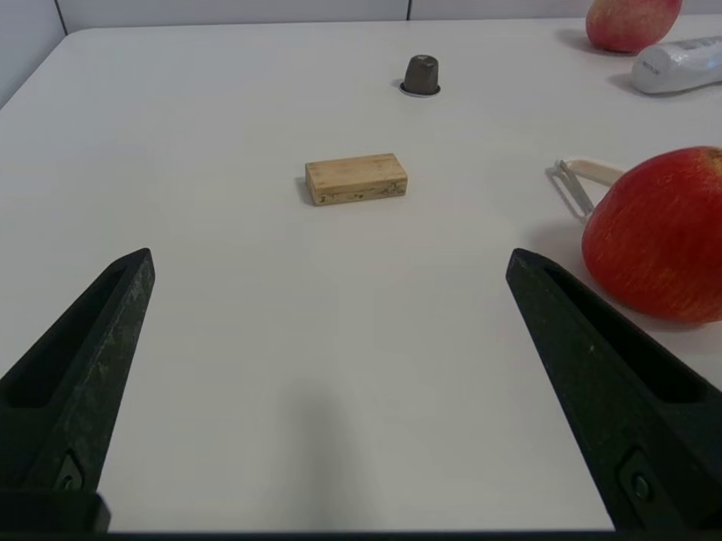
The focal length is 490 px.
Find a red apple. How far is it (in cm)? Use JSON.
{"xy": [677, 239], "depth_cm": 20.2}
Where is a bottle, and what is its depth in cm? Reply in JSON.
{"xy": [677, 66], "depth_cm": 38.8}
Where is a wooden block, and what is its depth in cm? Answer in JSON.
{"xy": [353, 179], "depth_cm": 30.1}
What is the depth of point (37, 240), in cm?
28.7
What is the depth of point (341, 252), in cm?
27.4
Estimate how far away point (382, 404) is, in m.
0.204
